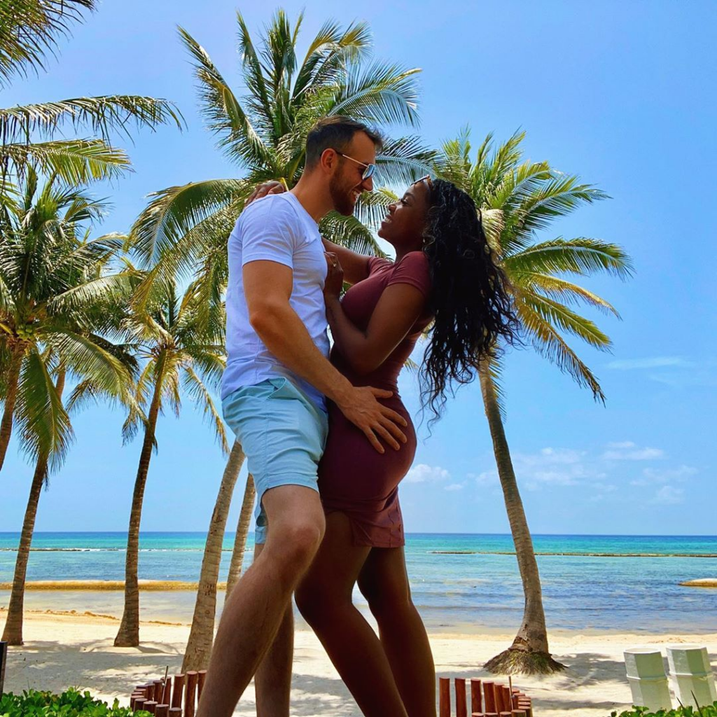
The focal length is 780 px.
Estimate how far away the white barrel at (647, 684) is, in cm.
369.3
